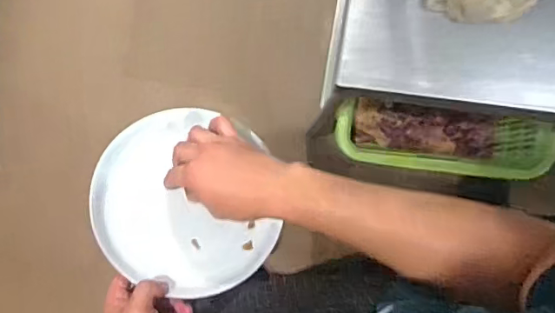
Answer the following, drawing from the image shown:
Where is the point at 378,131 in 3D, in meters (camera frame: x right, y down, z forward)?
(0.230, -0.056, 1.282)

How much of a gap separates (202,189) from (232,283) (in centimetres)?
12.5

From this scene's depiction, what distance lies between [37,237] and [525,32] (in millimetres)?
1335

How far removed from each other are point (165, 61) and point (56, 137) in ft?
1.321

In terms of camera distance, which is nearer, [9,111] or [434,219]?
[434,219]

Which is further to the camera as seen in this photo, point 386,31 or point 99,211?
point 386,31

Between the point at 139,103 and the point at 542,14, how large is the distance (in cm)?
102.6

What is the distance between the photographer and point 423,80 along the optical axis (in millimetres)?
744

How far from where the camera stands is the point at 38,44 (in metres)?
1.467

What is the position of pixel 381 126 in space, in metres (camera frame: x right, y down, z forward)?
(0.238, -0.068, 1.281)

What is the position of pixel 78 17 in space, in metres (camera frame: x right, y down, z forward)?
(-0.602, -0.421, 1.512)

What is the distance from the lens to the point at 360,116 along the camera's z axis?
4.195ft

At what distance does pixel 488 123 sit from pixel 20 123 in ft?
4.072

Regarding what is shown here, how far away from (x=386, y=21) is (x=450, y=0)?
7.9 cm

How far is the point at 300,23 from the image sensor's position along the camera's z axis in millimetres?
1454

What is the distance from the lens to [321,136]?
144.4cm

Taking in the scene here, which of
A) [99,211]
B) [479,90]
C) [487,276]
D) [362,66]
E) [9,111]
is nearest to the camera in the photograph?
[487,276]

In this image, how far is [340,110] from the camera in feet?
3.598

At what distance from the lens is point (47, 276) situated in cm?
149.4

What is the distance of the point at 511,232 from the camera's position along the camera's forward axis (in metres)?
0.439

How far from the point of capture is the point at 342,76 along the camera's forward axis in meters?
0.742

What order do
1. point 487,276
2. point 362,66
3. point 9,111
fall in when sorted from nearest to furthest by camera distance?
point 487,276 → point 362,66 → point 9,111

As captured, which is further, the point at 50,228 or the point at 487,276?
the point at 50,228
